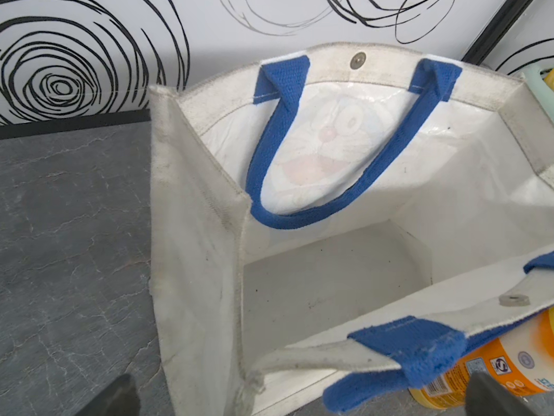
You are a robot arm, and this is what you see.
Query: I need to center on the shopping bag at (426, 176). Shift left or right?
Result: Right.
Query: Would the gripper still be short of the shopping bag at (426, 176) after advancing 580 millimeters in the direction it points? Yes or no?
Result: No.
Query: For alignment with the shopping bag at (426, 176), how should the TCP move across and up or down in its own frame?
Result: 141 millimeters to the right, then 77 millimeters down.
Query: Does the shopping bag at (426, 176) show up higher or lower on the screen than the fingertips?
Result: Higher.
